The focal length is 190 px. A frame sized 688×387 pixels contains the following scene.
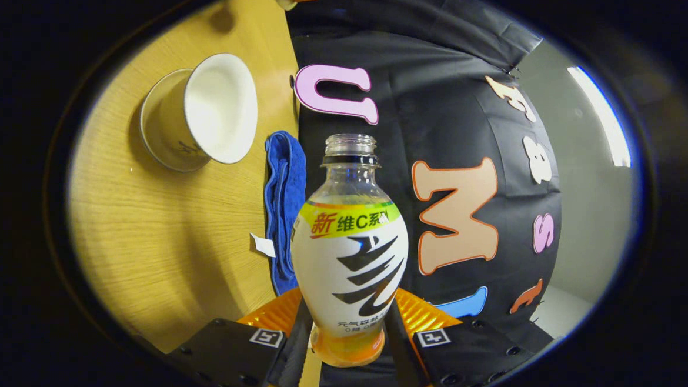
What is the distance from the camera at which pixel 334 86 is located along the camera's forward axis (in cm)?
61.7

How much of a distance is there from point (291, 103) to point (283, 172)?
0.369 m

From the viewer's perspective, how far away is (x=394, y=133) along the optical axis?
603 mm

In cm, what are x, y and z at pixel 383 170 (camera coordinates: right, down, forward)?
(12.4, -8.2, 58.3)

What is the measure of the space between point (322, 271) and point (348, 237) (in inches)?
0.76

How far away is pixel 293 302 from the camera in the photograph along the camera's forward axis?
9.3 centimetres

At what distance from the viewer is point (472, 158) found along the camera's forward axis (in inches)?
22.61

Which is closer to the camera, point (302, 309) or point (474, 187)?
point (302, 309)

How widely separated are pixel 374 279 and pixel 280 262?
0.254 m

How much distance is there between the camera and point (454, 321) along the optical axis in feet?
0.209

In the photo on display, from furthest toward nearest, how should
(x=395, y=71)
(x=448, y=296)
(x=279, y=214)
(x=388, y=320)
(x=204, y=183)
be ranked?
(x=395, y=71)
(x=448, y=296)
(x=279, y=214)
(x=204, y=183)
(x=388, y=320)

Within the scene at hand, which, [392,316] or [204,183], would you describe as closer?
[392,316]

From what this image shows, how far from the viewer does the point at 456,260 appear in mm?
512

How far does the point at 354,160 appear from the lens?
8.4 centimetres

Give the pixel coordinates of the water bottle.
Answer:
(350, 256)

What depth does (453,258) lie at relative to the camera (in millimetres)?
514

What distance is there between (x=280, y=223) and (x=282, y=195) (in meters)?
0.061

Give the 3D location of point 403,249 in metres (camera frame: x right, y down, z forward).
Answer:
(0.026, 0.028, 0.075)
